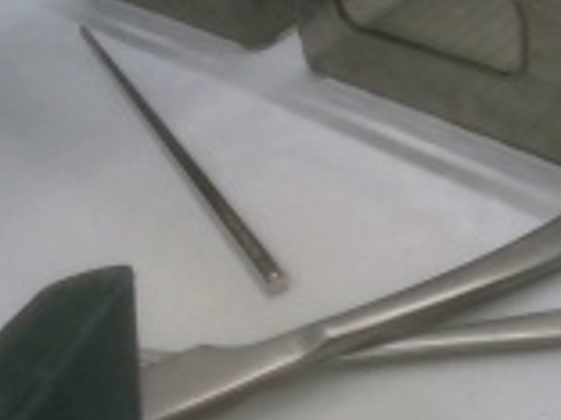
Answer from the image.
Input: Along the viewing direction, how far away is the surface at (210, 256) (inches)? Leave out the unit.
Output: 10.7
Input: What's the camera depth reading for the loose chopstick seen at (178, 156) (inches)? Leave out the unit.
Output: 12.5
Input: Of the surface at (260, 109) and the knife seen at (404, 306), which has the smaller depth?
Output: knife seen at (404, 306)
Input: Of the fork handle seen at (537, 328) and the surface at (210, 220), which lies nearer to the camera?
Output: fork handle seen at (537, 328)
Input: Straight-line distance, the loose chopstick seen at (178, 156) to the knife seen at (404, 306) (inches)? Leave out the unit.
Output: 5.1
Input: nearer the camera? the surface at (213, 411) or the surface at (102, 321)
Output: surface at (102, 321)
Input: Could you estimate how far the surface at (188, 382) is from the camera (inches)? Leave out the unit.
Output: 8.4
